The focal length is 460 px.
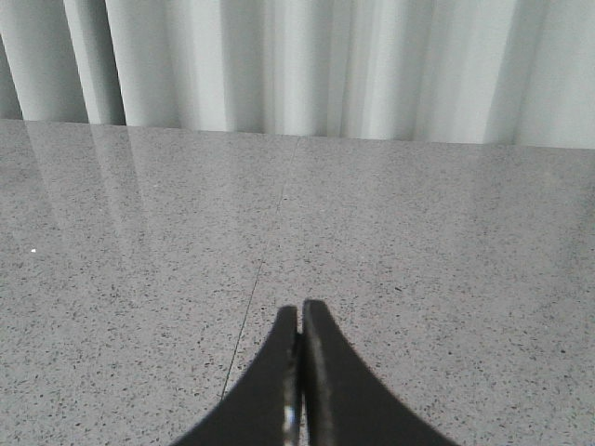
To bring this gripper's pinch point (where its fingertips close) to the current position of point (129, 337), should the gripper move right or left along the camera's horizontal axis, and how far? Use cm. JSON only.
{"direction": "left", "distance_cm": 12.5}

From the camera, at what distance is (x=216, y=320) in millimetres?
359

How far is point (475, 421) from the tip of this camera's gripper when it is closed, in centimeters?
22.4

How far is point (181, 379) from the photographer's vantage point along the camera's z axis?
0.310m

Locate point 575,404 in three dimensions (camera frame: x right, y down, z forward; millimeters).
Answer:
(181, 124, 297)

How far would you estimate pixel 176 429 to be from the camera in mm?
279

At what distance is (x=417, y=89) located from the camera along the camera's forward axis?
27.12 inches

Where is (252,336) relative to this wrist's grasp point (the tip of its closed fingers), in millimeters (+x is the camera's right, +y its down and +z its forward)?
(-35, 61, 227)

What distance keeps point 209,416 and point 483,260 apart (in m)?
0.410

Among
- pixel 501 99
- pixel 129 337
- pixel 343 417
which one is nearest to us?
pixel 343 417

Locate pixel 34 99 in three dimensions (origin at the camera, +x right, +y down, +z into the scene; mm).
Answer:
(-414, -179, 737)

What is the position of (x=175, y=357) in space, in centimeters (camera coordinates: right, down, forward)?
(-8.5, 10.3, 32.7)

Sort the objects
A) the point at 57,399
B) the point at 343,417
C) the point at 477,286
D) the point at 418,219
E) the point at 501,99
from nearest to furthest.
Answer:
the point at 343,417, the point at 57,399, the point at 477,286, the point at 418,219, the point at 501,99

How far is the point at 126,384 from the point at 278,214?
0.798 feet

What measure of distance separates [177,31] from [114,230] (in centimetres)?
35.5

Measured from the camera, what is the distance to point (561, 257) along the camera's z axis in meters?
0.438

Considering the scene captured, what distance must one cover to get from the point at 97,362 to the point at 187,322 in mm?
67

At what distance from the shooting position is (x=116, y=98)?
29.34 inches

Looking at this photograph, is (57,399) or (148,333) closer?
(57,399)

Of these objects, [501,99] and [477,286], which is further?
[501,99]

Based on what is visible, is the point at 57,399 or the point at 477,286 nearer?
the point at 57,399

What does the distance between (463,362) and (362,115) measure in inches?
17.82

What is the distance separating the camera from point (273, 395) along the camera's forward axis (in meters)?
0.074

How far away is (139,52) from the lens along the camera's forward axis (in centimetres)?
68.7

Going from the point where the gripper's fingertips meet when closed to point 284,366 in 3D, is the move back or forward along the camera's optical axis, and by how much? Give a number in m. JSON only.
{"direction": "back", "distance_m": 0.033}

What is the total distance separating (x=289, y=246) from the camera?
44.7 centimetres

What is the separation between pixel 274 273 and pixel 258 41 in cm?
40.8
